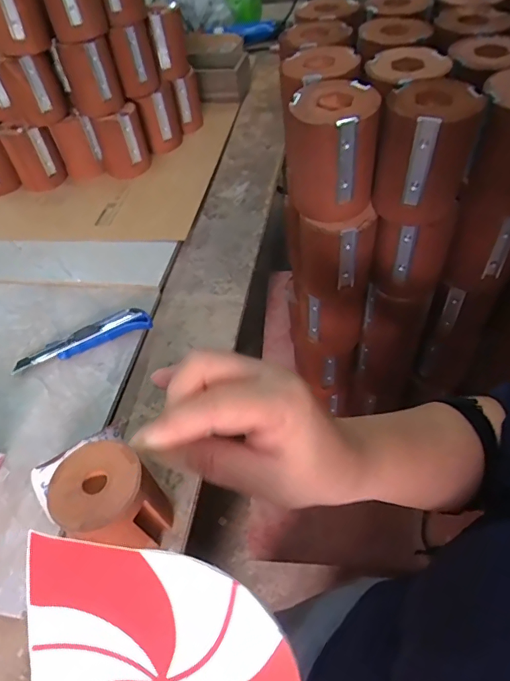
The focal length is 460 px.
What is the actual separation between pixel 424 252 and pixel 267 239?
58.2 centimetres

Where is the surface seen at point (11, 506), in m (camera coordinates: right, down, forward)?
(-0.239, 0.163, 0.453)

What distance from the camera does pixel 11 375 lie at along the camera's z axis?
0.556 metres

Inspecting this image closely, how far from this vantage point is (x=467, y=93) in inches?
15.52

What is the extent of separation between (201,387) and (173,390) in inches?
0.51

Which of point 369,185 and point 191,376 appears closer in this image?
point 191,376

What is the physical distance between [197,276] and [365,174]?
307 mm

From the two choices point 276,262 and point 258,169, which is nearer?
point 258,169

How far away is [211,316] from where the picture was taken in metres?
0.612

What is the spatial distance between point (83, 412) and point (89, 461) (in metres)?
0.140

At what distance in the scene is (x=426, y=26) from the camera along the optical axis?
0.503 metres

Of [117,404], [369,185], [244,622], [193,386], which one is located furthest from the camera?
[117,404]

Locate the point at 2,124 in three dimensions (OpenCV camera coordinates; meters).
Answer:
(-0.429, -0.366, 0.798)

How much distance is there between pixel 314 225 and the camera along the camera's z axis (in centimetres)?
46.0

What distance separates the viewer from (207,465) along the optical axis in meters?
0.219

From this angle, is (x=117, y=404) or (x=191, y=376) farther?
(x=117, y=404)

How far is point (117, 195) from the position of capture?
0.788 meters

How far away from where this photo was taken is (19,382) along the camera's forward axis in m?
0.550

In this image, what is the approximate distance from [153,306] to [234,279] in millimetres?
118

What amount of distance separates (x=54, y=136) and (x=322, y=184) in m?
0.581

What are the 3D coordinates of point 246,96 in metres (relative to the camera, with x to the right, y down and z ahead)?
(-0.020, -0.535, 1.031)

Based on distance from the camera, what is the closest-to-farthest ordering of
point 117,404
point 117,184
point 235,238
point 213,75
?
1. point 117,404
2. point 235,238
3. point 117,184
4. point 213,75

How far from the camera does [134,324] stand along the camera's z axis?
572 millimetres
